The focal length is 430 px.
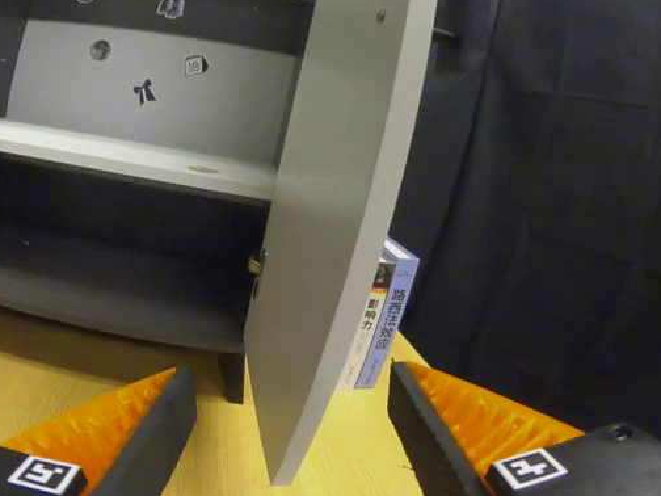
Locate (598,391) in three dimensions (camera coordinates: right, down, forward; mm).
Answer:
(644, 416, 800)

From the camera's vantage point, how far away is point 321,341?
0.239m

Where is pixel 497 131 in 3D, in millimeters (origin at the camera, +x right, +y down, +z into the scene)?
(502, -366, 1122)

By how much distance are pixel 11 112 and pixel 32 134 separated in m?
0.214

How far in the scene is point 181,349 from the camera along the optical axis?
649 millimetres

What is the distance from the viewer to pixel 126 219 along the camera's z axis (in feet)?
2.155

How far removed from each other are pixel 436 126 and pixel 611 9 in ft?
2.200

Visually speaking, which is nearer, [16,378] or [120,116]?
[16,378]

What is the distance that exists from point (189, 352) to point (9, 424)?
330 millimetres

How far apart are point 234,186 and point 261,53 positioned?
12.48 inches

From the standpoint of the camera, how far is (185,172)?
41.0 centimetres

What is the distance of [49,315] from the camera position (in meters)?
0.449

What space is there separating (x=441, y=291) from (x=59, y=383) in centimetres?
107.0

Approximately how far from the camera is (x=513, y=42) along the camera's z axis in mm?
1048

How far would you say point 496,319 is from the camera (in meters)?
1.100

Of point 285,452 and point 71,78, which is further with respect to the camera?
point 71,78

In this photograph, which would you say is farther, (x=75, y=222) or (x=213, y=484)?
(x=75, y=222)

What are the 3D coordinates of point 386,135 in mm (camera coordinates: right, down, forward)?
(27, -59, 191)

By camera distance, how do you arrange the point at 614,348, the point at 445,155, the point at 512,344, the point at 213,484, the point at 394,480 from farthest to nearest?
the point at 445,155, the point at 512,344, the point at 614,348, the point at 394,480, the point at 213,484

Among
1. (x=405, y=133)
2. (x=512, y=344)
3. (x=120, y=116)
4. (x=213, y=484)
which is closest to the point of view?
(x=405, y=133)

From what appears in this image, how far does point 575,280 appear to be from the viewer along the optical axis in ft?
2.981

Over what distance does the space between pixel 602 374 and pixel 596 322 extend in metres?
0.148

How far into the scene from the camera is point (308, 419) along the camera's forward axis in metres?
0.256
